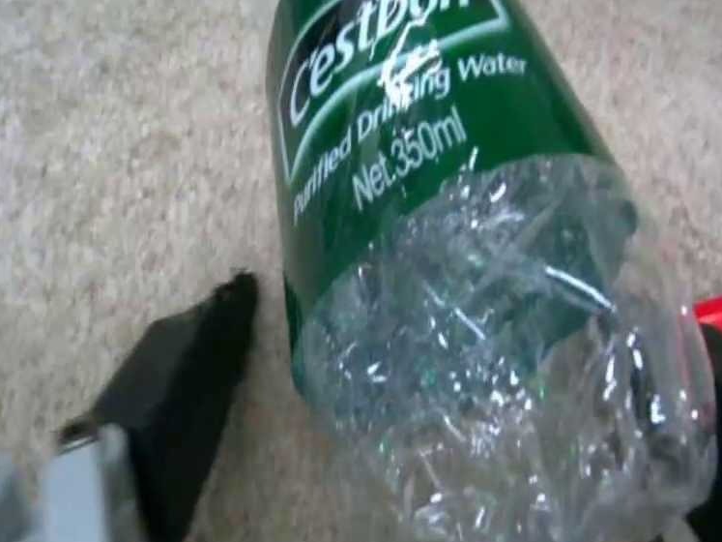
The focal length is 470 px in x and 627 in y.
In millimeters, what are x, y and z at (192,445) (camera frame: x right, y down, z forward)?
(-32, 25, 91)

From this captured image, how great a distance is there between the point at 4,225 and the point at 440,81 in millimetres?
120

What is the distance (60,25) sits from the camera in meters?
0.16

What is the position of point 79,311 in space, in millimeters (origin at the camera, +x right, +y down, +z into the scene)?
(-70, 8, 120)

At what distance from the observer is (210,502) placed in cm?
10.5

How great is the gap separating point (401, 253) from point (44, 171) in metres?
0.11

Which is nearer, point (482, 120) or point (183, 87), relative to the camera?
point (482, 120)

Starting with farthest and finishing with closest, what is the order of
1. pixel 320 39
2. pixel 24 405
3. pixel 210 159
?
pixel 210 159 > pixel 24 405 > pixel 320 39

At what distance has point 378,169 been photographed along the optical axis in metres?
0.08

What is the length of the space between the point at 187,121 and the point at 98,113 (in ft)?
0.09

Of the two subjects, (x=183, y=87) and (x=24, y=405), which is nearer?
(x=24, y=405)

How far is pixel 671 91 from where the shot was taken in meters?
0.16

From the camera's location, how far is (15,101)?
0.15 m

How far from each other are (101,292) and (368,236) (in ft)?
0.27

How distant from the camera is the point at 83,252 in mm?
127

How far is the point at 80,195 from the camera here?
0.437ft

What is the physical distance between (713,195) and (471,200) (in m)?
0.12

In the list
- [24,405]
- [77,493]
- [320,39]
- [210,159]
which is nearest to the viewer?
[77,493]

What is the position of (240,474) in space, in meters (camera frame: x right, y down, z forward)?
(-0.027, 0.035, 0.107)

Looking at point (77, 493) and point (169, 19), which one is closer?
point (77, 493)

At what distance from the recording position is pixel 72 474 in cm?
6.8

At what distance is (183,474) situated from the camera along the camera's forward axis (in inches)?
3.41

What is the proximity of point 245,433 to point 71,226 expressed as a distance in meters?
0.07
